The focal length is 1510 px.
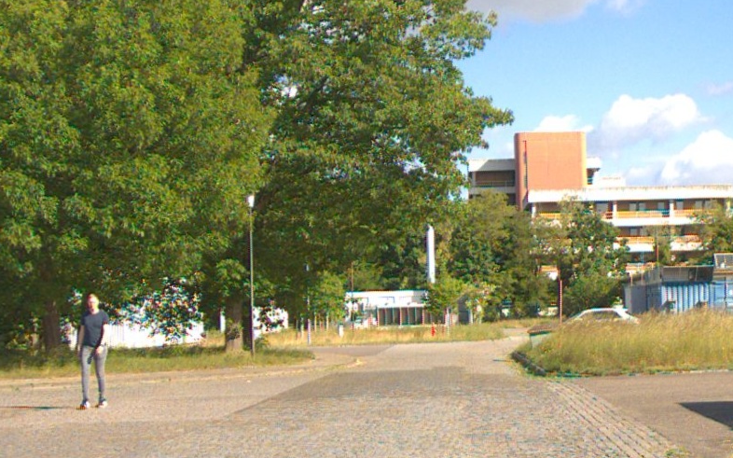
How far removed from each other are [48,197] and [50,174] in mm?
3548

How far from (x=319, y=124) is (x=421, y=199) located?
5.84 m

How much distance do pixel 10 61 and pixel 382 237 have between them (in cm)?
2087

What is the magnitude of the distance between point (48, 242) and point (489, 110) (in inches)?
691

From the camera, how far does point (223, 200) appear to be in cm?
4121

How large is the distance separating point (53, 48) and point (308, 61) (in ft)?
43.6

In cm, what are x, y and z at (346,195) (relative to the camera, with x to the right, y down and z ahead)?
(-74, -120, 5780)

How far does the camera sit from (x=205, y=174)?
41734 millimetres

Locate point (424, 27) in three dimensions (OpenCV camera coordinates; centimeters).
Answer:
(207, -673, 5343)

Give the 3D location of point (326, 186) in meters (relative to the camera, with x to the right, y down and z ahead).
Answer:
(-1.61, -1.66, 63.05)

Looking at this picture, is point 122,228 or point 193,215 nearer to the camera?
point 122,228

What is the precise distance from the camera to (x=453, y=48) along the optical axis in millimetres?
52737

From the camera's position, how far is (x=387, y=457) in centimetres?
1588

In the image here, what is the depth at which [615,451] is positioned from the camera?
1651 cm

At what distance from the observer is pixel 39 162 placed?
3767 centimetres

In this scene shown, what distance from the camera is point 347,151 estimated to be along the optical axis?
172 feet

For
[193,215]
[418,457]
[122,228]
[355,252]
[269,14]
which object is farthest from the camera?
[355,252]

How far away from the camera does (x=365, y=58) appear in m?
52.1

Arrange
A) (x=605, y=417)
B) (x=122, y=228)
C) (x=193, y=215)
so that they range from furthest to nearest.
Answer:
1. (x=193, y=215)
2. (x=122, y=228)
3. (x=605, y=417)

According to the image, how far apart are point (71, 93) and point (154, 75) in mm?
3909

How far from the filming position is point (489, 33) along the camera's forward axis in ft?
176

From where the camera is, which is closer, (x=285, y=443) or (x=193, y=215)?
(x=285, y=443)

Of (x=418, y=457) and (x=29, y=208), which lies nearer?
(x=418, y=457)
